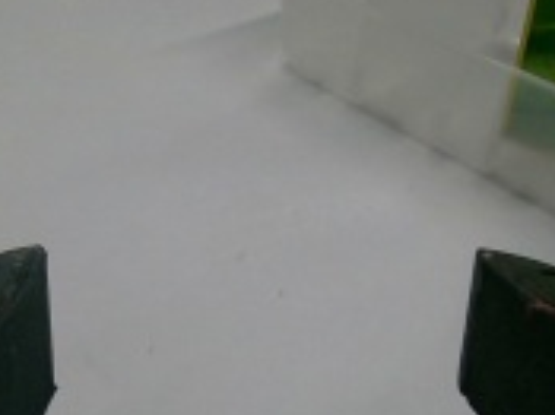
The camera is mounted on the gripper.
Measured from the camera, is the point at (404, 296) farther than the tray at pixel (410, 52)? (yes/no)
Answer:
No.
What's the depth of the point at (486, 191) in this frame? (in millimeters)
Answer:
Measured from the camera, the point at (486, 191) is 304 millimeters away.
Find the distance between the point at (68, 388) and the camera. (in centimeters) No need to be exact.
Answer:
In camera coordinates, the point at (68, 388) has a depth of 20 centimeters.
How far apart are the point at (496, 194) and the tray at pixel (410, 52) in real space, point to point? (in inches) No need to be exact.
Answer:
Taking depth into account, the point at (496, 194) and the tray at pixel (410, 52) are 3 inches apart.
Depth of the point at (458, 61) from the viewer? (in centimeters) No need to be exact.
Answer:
The point at (458, 61) sits 29 centimeters from the camera.
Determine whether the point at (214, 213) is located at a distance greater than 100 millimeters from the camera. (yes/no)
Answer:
Yes.
